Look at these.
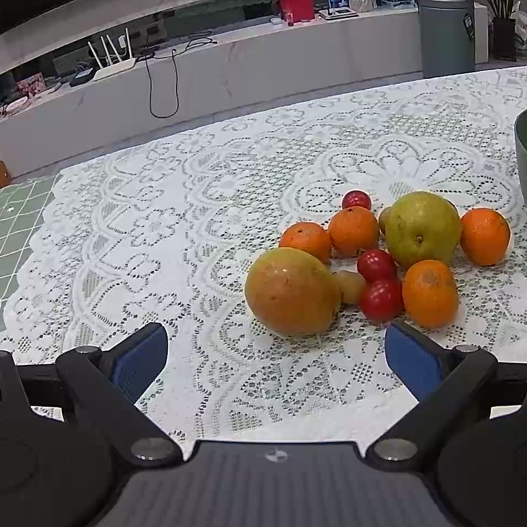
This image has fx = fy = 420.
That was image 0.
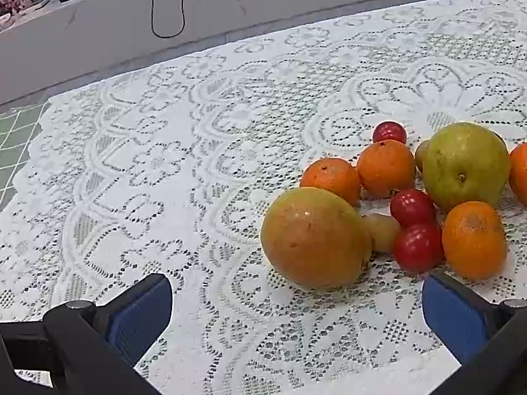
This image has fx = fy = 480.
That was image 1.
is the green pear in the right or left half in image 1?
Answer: Right
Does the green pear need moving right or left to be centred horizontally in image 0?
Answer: Left
